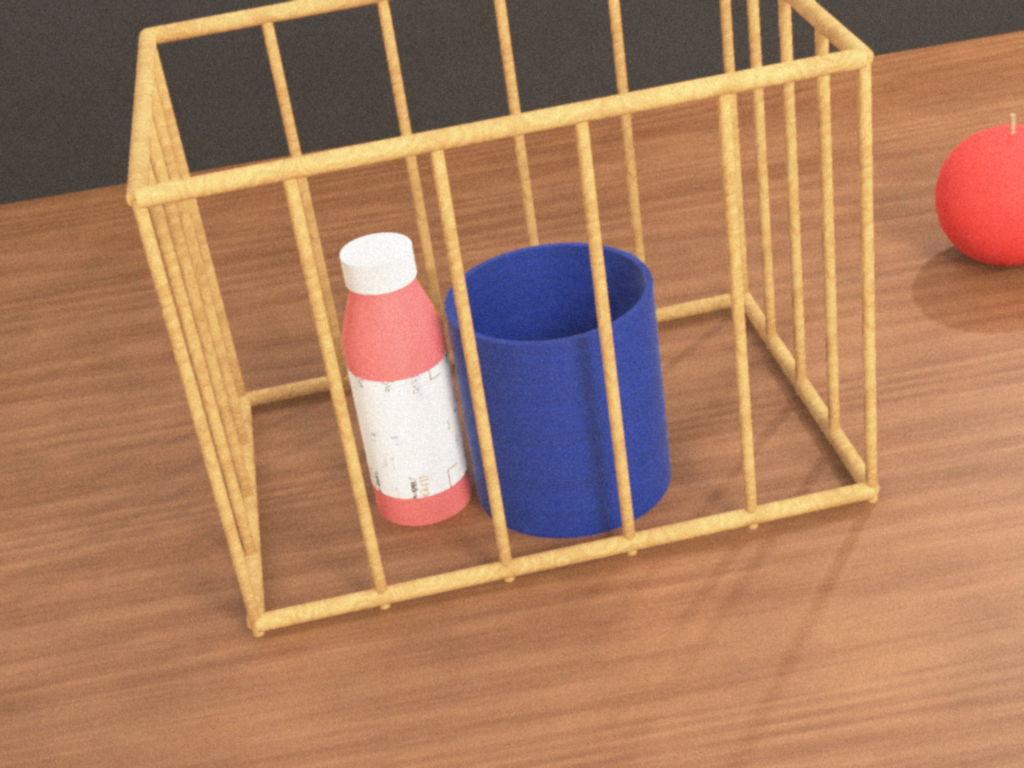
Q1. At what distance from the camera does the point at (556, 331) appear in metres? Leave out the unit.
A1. 0.728

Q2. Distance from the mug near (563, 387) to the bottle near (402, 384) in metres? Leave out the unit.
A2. 0.071

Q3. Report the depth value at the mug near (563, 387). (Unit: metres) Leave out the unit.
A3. 0.644

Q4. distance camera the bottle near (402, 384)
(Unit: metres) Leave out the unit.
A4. 0.668

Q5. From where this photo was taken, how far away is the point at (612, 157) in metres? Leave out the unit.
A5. 1.017

